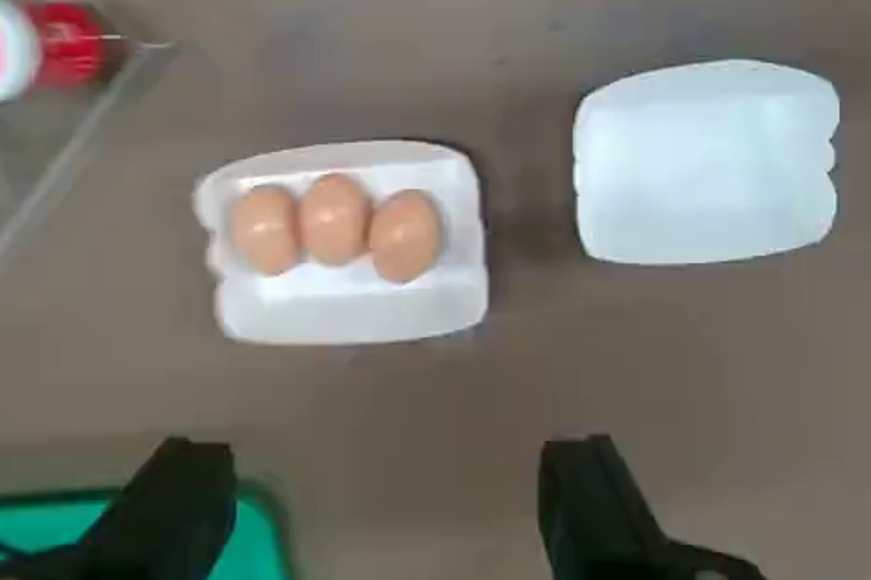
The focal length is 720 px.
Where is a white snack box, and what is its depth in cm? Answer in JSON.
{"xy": [706, 163], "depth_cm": 43.6}
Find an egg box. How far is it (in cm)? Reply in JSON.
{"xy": [341, 239], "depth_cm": 43.5}
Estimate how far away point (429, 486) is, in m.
0.520
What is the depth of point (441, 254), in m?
0.459
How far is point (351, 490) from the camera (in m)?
0.524
